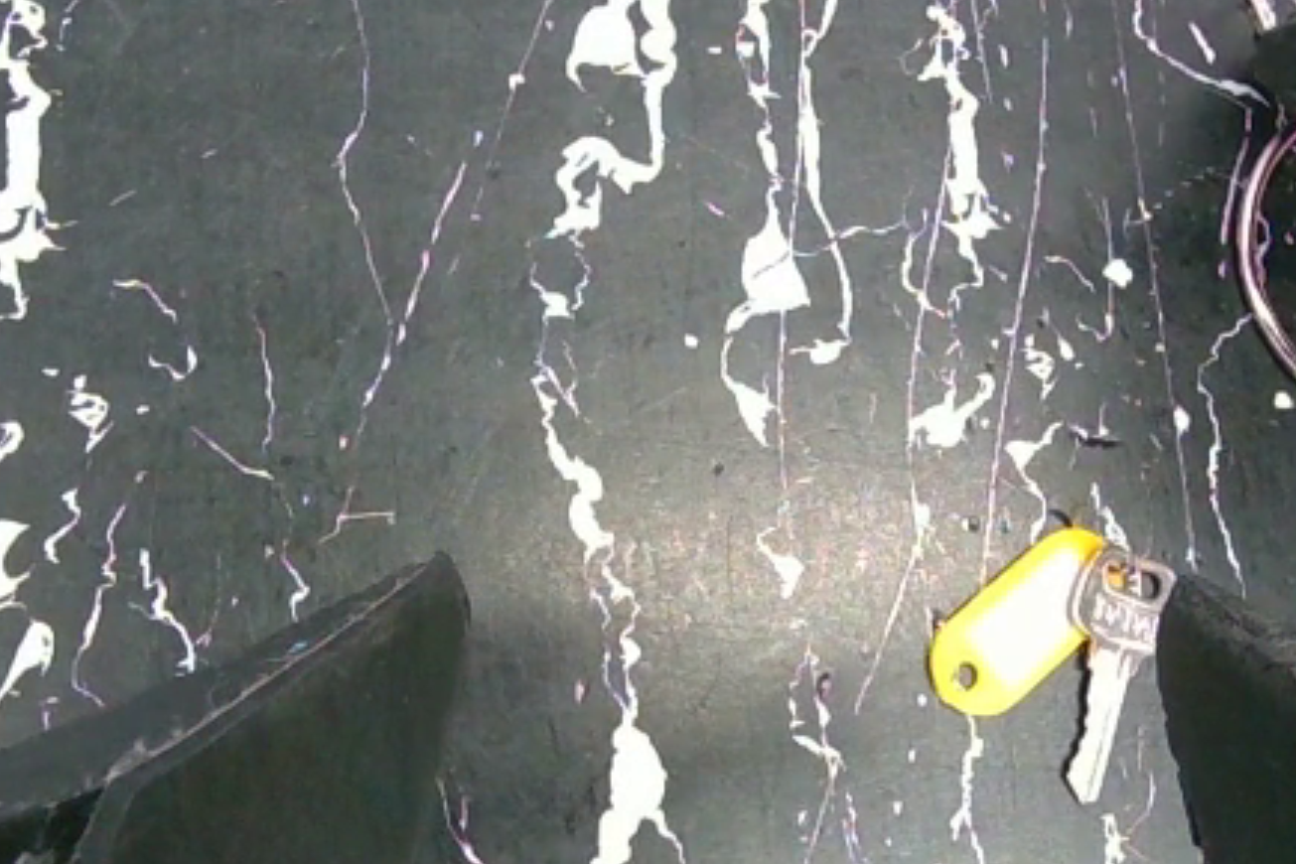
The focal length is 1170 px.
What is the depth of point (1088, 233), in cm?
26.6
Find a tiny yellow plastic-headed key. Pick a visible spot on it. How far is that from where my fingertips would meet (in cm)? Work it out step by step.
Where the fingertips would meet: pixel (804, 597), depth ≈ 14.9 cm
Tiny yellow plastic-headed key: pixel (1008, 636), depth ≈ 24.3 cm
Ahead = object depth − fingertip depth = 24.3 − 14.9 = 9.4 cm
Right of the fingertips ≈ 4.1 cm
Down from the fingertips ≈ 2.0 cm
Straight-line distance = √(ahead² + right² + down²) = √(9.4² + 4.1² + 2.0²) = 10.4 cm
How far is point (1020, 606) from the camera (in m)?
0.245
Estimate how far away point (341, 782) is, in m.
0.111
